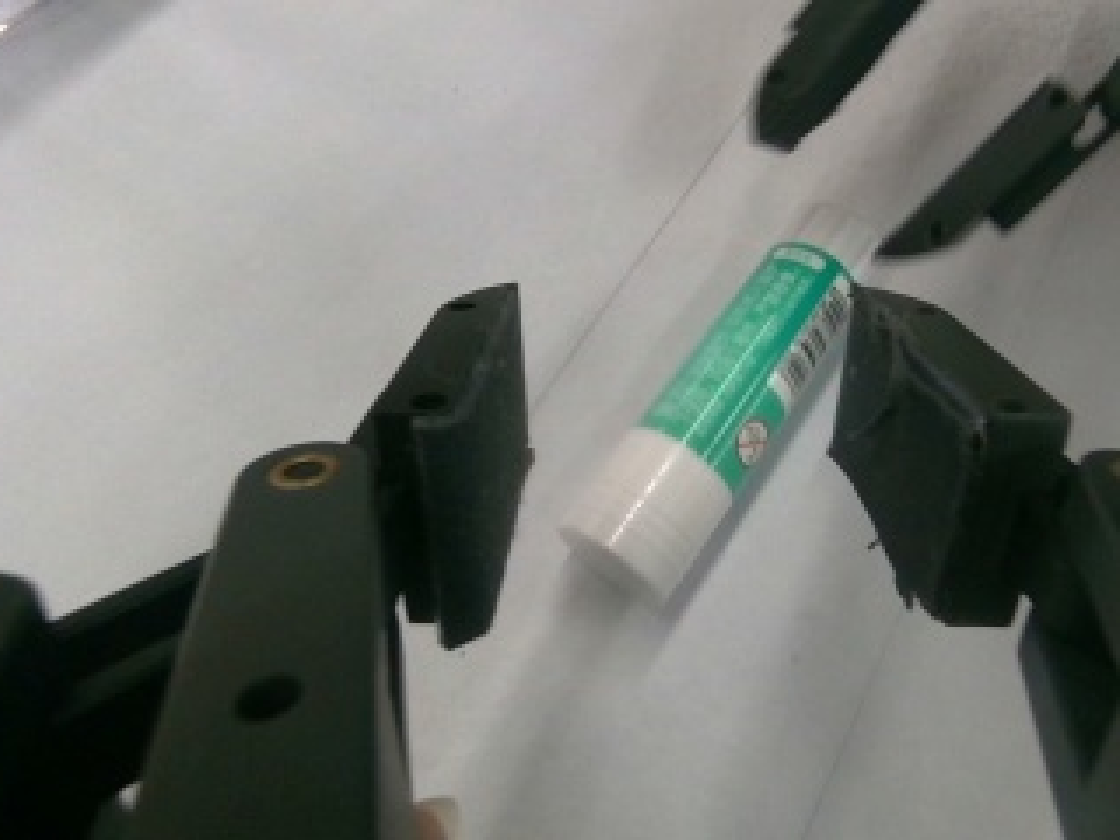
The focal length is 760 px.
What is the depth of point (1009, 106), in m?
0.221
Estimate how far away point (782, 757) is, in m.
0.151
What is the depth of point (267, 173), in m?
0.193
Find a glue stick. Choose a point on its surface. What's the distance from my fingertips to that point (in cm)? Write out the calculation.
Where the fingertips would meet: at (667, 387), depth ~ 10.8 cm
Glue stick: at (652, 509), depth ~ 14.5 cm
Forward = object depth - fingertip depth = 14.5 - 10.8 = 3.7 cm
Right of the fingertips ~ -0.1 cm
Down from the fingertips ~ 2.1 cm
Total distance = sqrt(forward**2 + right**2 + down**2) = sqrt(3.7**2 + (-0.1)**2 + 2.1**2) = 4.3 cm
